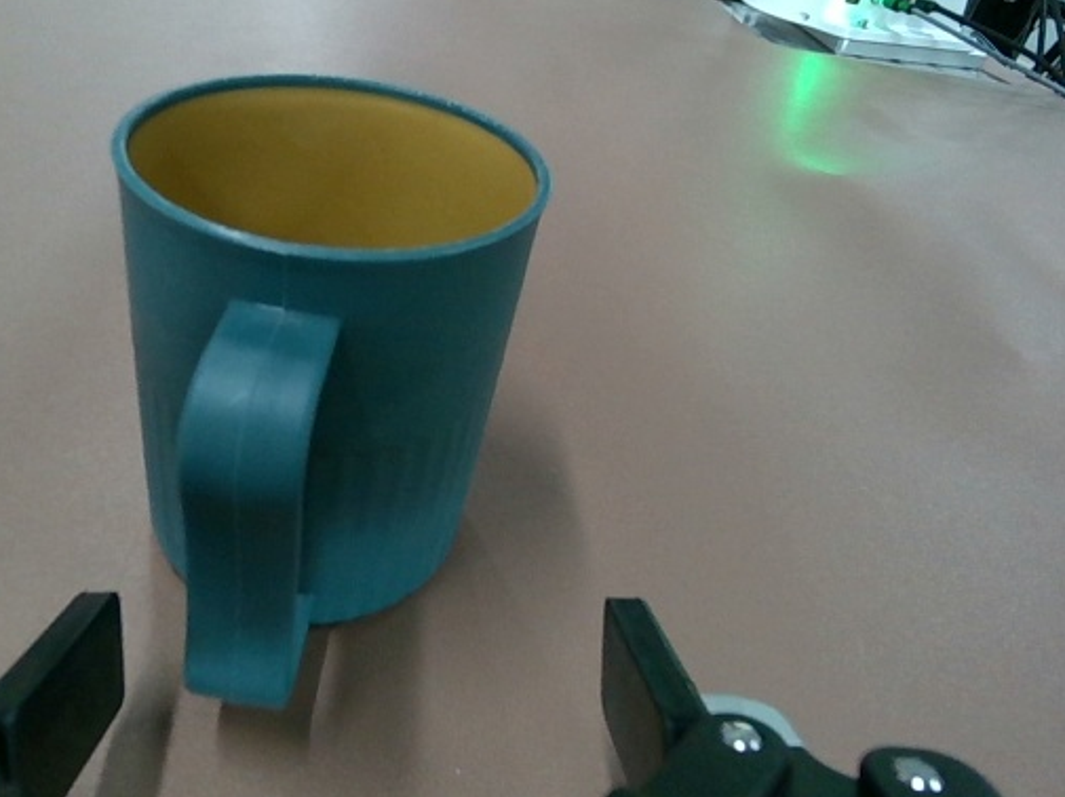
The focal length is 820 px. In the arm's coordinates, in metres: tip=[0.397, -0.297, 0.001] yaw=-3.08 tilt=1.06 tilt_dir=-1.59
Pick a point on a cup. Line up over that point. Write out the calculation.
Cup: at (338, 357)
Going straight down, the gripper lands at: (360, 651)
Offset right in the image ~ -0.010 m
Offset up in the image ~ 0.003 m
Image right, in the arm's axes = (cos(yaw), sin(yaw)) = (cos(-3.08), sin(-3.08)) = (-0.998, -0.062)
Image up, in the arm's axes = (-sin(yaw), cos(yaw)) = (0.062, -0.998)
Move = offset right * image right + offset up * image up = -0.010 * (-0.998, -0.062) + 0.003 * (0.062, -0.998) = (0.010, -0.002) m
Goal = tip + move = (0.397, -0.297) + (0.010, -0.002) = (0.407, -0.299) m
Distance to move = sqrt(0.010**2 + (-0.002)**2) = 0.010 m
Lined up to begin with (within 0.02 m)? 0.010 < 0.02, so yes
